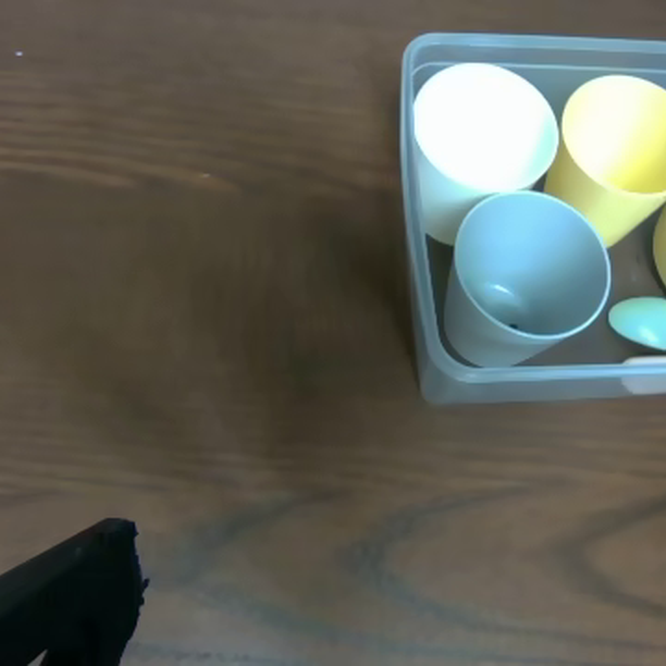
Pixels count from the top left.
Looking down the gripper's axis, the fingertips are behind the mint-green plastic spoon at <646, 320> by 25.9 cm.
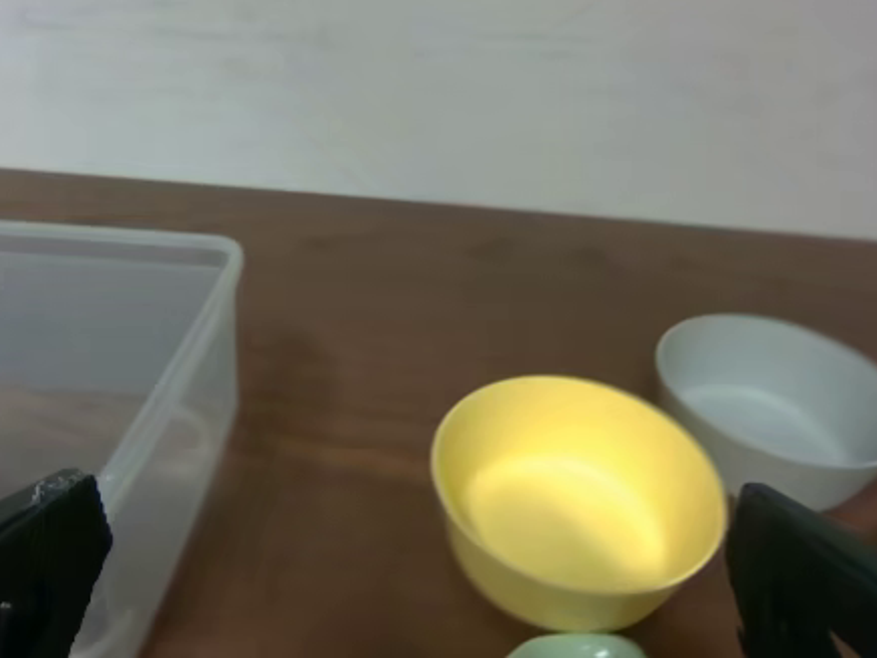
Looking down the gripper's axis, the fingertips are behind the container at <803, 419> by 23.5 cm.
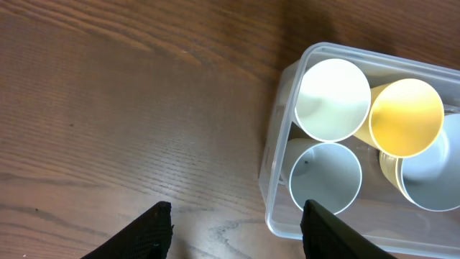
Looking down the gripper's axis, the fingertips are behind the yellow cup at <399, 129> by 15.7 cm.
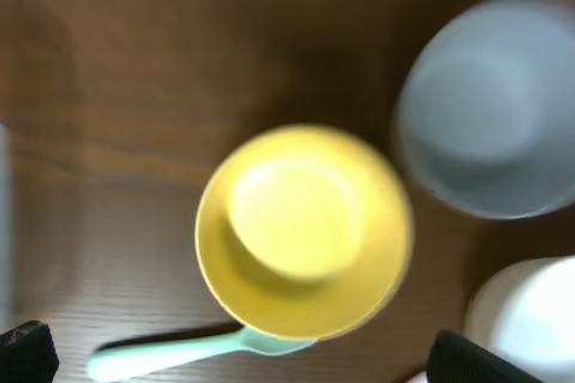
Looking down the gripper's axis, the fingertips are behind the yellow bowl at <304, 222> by 16.0 cm.
